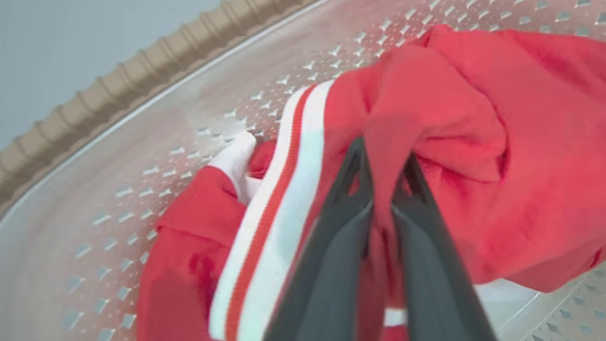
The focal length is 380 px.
What's the straight distance from the clothing at pixel (529, 118) over to point (579, 14) (centimetres)?
Answer: 6.1 cm
Is point (576, 66) nearer to the camera than point (158, 89), or the other way round?
Answer: Point (158, 89)
Distance, point (576, 66) to point (522, 233) (centimetres)?
Answer: 8.0 cm
